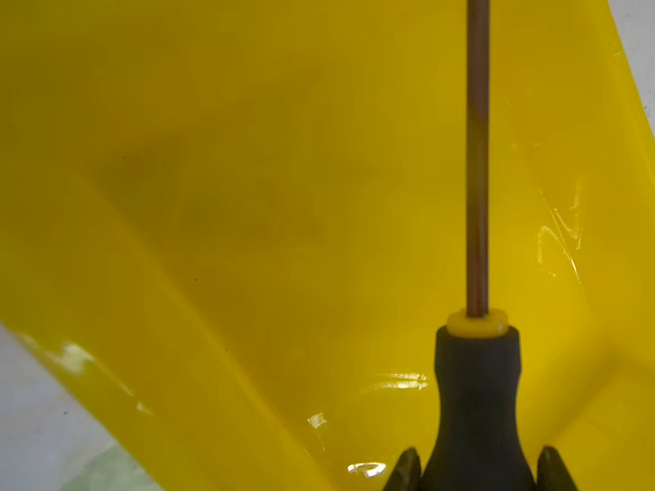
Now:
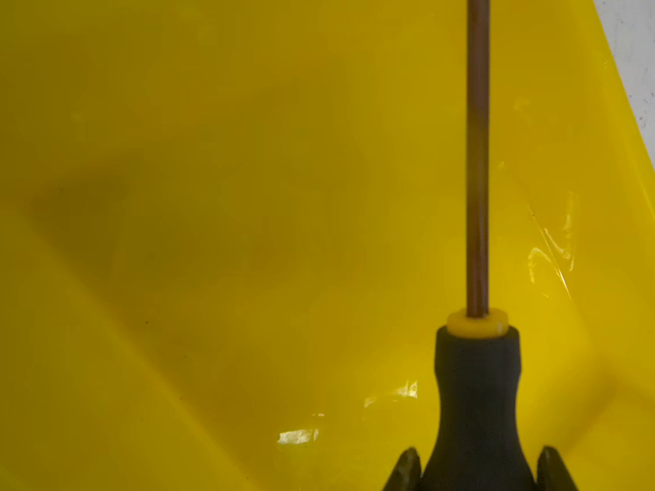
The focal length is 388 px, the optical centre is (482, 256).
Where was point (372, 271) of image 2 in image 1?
[395, 244]
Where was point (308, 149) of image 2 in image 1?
[338, 129]
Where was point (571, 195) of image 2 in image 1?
[580, 176]
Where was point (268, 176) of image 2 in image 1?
[303, 153]
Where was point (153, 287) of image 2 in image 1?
[200, 251]
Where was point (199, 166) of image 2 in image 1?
[242, 142]
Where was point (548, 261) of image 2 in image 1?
[556, 240]
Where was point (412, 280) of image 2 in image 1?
[431, 254]
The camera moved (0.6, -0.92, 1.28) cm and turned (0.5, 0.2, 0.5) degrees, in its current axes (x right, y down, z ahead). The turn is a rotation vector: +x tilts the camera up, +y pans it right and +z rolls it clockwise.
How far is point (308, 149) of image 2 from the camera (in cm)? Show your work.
Same point in image 1: (338, 129)
Lens distortion: small, but non-square pixels can throw off triangulation
Depth ~ 15.0 cm
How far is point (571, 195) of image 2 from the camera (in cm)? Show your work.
Same point in image 1: (580, 176)
Lens distortion: small
Without the rotation = (580, 176) rotated by (-0.5, -0.2, -0.5) degrees = (578, 179)
Disparity in y = 179 - 195 = -16 px
Pixels from centre = 179 - 256 = -77 px
Depth = (focal length * move down - pixels from centre * move ahead) / disparity = (388 * (-0.92) - (-77) * 1.28) / (-16) = (-356.96 - (-98.56)) / (-16) = -258.4 / (-16) = 16.1 cm
